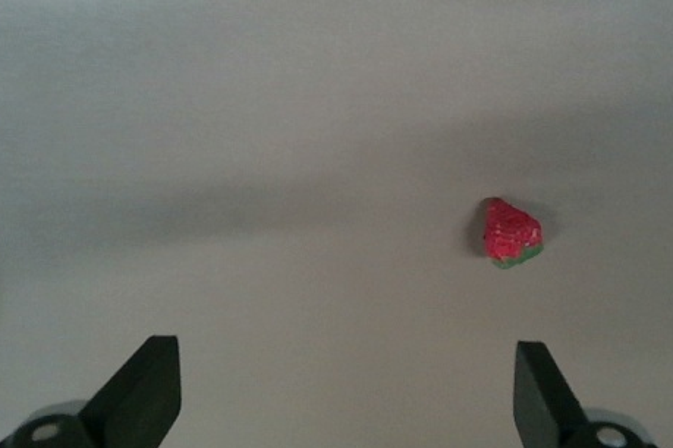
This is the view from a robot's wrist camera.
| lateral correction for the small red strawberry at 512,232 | right |
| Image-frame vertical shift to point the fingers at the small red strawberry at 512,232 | up |
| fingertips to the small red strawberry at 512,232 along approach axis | 5.4 inches |
